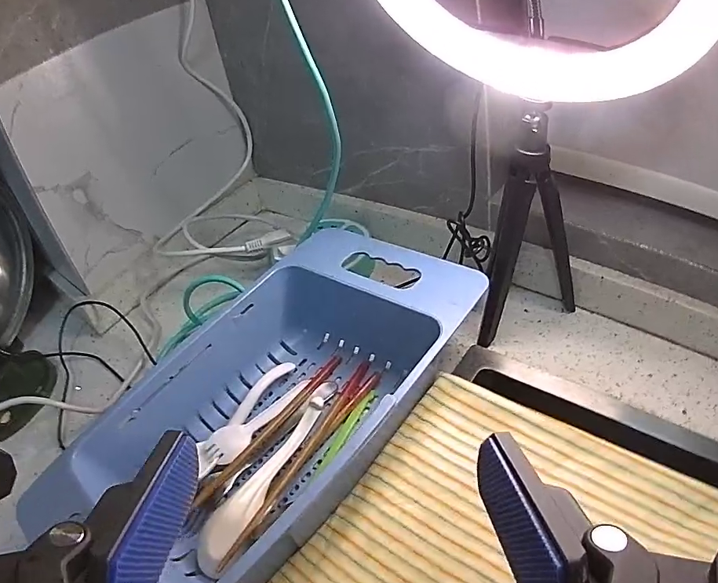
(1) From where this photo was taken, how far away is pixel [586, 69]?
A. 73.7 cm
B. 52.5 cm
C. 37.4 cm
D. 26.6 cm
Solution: D
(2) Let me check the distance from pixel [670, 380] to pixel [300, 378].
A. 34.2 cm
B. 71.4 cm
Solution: A
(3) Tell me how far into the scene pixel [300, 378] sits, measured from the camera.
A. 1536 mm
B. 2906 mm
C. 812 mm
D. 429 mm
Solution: D
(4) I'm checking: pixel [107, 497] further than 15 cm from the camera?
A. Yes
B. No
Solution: B
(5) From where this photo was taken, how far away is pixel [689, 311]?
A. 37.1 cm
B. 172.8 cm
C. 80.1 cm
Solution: A
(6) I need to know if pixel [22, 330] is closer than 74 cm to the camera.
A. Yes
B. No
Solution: A
